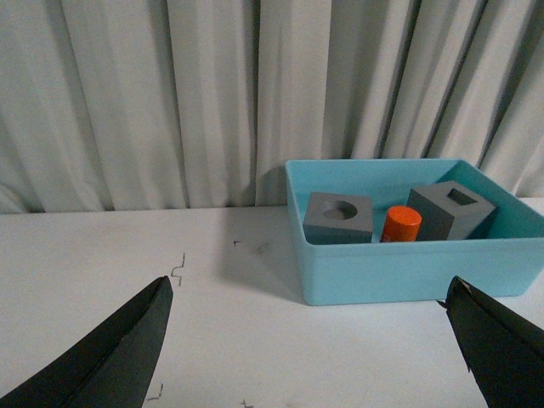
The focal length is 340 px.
- Work out how far the blue box @ <399, 270> is from the camera's viewpoint. (Unit: centimeters) Just the number.
= 40.4
- Give the depth of the orange cylinder @ <400, 223> relative to the camera. (Unit: centimeters) Just the number.
= 44.9
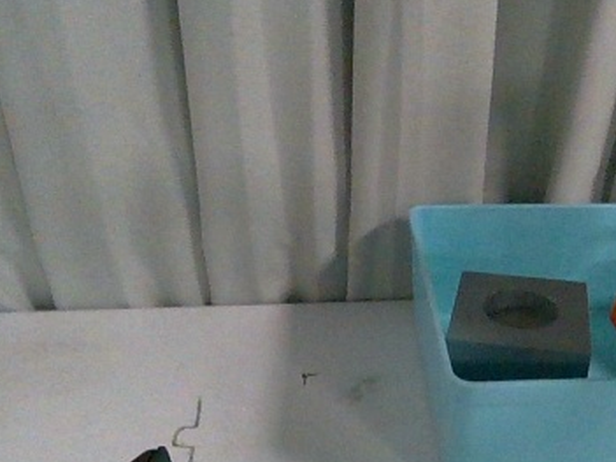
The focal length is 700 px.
- Work out how far the recessed cube @ <522, 325> is from the camera's viewpoint. (Unit: centimeters) Just the number.
= 45.4
- Give the depth of the spot at pixel <232, 317> relative to the camera. (Unit: centimeters) Just the number.
= 62.8
